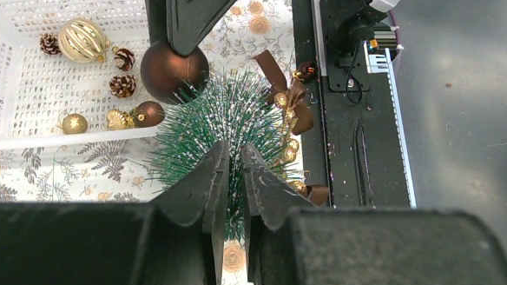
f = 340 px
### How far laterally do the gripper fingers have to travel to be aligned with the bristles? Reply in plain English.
About 8mm left.

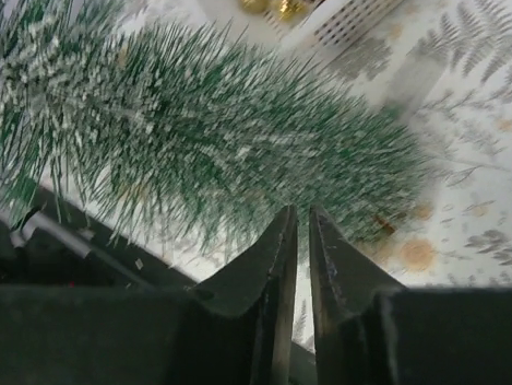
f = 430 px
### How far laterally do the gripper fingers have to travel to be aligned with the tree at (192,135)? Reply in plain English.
About 46mm left.

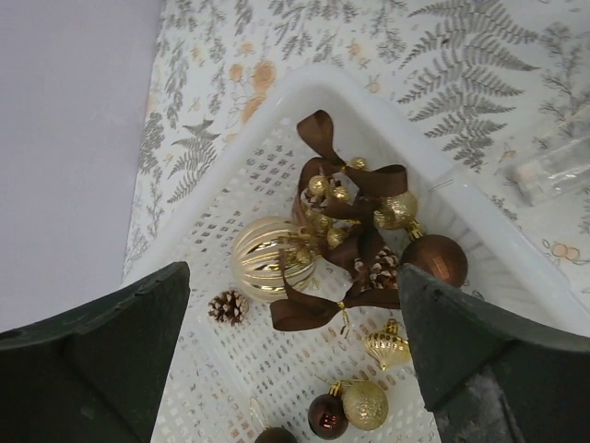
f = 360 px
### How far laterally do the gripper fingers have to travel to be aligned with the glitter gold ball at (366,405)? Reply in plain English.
About 60mm right.

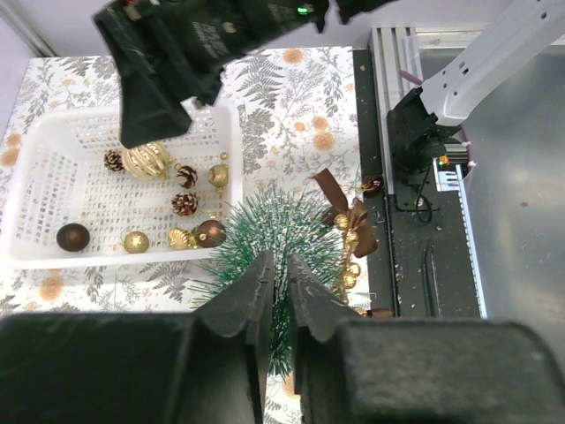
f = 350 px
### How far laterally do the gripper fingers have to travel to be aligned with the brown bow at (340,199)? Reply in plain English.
About 62mm right.

